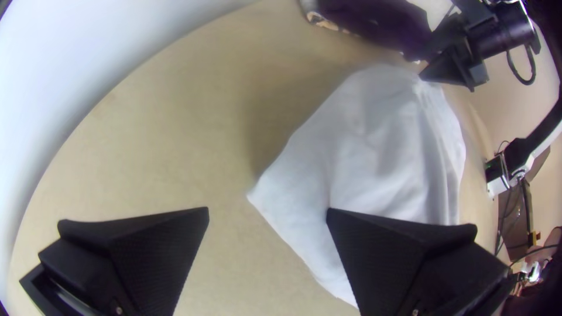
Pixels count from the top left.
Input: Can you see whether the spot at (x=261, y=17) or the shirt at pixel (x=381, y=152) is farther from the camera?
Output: the spot at (x=261, y=17)
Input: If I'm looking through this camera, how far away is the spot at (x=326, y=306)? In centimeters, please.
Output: 14.0 cm
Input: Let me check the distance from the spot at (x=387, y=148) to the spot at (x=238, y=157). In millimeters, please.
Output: 127 mm
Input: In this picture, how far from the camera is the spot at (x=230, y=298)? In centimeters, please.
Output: 13.5 cm
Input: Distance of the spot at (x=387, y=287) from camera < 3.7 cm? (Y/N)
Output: N
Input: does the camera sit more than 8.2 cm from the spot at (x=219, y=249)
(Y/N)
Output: Y
